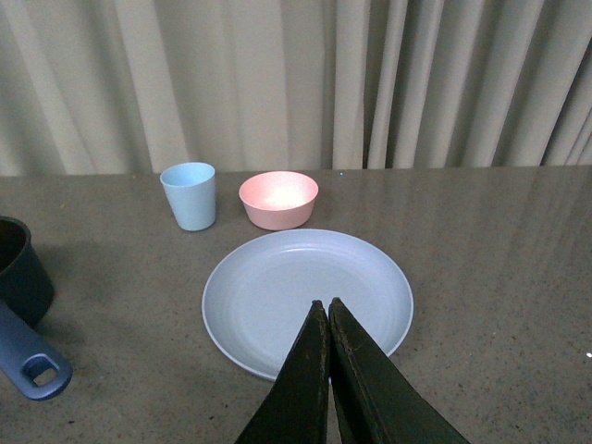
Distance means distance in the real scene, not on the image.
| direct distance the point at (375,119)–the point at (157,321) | 48.6 cm |
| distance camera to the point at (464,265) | 46.7 cm |
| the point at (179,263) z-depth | 47.6 cm |
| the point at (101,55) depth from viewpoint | 59.9 cm |
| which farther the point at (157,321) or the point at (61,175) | The point at (61,175) |
